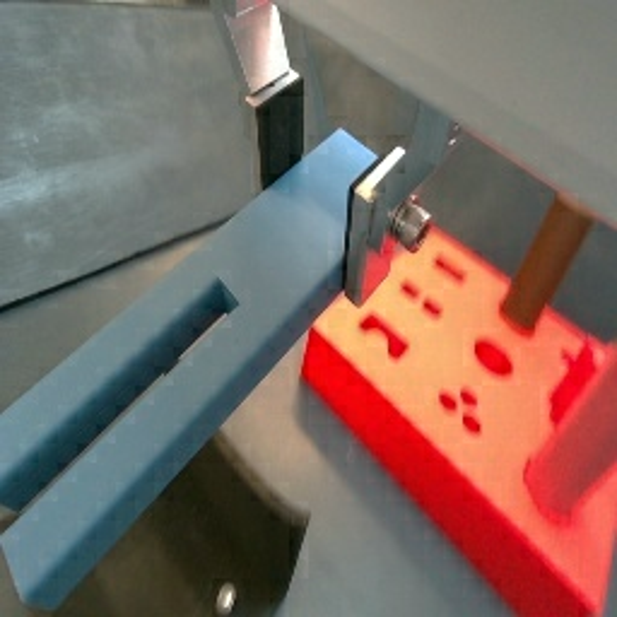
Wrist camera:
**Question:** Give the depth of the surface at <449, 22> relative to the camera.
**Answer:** 6 cm

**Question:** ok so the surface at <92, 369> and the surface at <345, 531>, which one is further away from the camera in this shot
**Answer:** The surface at <345, 531>

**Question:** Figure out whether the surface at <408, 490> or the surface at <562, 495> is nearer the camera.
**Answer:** The surface at <562, 495>

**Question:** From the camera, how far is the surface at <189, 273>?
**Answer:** 12 cm

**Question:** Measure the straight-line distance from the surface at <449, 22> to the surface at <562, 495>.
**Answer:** 26 cm

